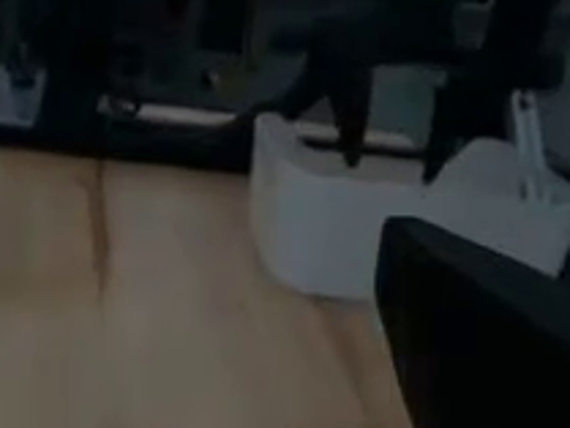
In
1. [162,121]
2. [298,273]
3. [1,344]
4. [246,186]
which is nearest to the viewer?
[1,344]

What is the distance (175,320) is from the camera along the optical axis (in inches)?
20.31

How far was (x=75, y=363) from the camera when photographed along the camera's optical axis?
1.479 feet

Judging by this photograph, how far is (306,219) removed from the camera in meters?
0.56

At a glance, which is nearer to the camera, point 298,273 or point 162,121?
point 298,273

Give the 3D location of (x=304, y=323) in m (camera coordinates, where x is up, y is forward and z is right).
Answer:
(-0.064, 0.547, 0.009)

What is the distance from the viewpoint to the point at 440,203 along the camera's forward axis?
1.845ft

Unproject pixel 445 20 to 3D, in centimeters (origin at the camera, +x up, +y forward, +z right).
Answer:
(12.4, 58.5, 10.0)

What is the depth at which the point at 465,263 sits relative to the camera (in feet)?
0.32

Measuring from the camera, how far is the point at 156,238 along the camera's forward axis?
0.61 metres

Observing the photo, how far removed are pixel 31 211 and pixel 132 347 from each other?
184mm

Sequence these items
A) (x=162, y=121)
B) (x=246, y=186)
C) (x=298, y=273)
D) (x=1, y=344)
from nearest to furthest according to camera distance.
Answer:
1. (x=1, y=344)
2. (x=298, y=273)
3. (x=246, y=186)
4. (x=162, y=121)

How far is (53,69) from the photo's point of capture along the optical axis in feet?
2.43

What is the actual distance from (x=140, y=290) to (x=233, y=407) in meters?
0.12

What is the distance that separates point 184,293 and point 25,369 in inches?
5.28

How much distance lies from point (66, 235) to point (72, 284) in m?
0.07

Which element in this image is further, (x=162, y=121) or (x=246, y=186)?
(x=162, y=121)

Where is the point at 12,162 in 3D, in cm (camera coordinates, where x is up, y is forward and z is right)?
(4.0, 69.3, -22.0)

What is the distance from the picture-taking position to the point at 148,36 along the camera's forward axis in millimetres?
743

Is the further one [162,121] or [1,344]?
[162,121]

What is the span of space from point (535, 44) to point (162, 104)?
1.228 feet

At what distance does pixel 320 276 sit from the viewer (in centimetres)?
57.2

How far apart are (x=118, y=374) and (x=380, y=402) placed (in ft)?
0.44
